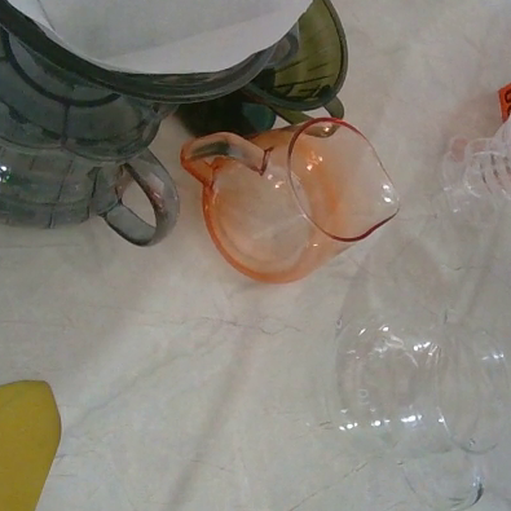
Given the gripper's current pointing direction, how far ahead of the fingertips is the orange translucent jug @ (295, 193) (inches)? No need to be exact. 7 in in the pointing direction.
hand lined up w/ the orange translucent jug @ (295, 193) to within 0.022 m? no
